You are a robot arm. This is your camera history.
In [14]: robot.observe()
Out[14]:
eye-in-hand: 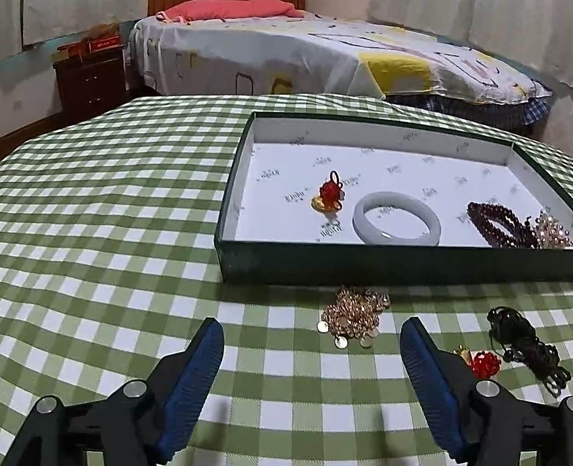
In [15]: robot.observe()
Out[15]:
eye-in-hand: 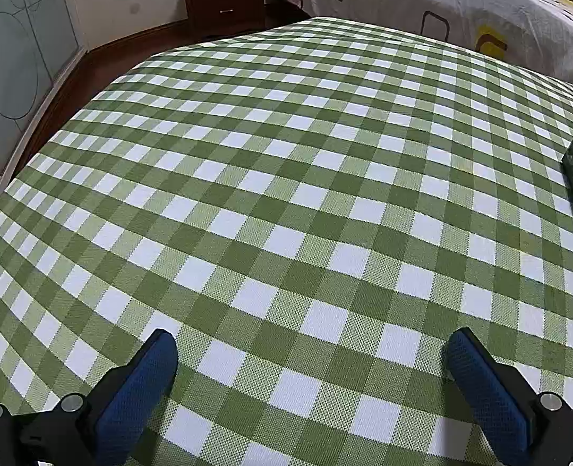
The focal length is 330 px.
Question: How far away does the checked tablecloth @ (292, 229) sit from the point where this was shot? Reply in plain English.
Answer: The distance from the camera to the checked tablecloth @ (292, 229) is 14.5 centimeters.

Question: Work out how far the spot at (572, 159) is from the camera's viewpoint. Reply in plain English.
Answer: The range from the camera to the spot at (572, 159) is 15.2 centimeters.

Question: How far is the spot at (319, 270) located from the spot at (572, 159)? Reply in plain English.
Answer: Measured in 3D, the distance from the spot at (319, 270) to the spot at (572, 159) is 18.8 centimeters.

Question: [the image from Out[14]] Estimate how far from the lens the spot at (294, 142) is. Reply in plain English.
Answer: The camera sees the spot at (294, 142) at a depth of 34.9 centimeters.

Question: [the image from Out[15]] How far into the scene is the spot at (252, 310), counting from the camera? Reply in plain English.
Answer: From the look of it, the spot at (252, 310) is 12.3 centimeters from the camera.

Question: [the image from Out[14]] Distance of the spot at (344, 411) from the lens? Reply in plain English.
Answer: The spot at (344, 411) sits 13.6 centimeters from the camera.

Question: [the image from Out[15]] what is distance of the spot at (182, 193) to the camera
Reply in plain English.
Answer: The range from the camera to the spot at (182, 193) is 16.4 centimeters.

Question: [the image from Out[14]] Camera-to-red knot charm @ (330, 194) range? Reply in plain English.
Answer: Along the camera's viewing axis, the red knot charm @ (330, 194) is 24.9 centimeters out.

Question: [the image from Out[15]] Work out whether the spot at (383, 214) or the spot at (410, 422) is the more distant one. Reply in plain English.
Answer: For the spot at (383, 214) versus the spot at (410, 422), the deeper object is the spot at (383, 214).

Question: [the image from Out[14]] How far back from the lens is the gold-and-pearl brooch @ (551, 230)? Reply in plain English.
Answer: The distance between the lens and the gold-and-pearl brooch @ (551, 230) is 22.8 centimeters.

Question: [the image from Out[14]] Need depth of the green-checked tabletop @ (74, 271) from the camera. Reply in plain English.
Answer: The estimated depth of the green-checked tabletop @ (74, 271) from the camera is 19.5 centimeters.

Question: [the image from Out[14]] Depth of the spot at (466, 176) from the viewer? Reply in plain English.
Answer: The image puts the spot at (466, 176) at a depth of 31.9 centimeters.

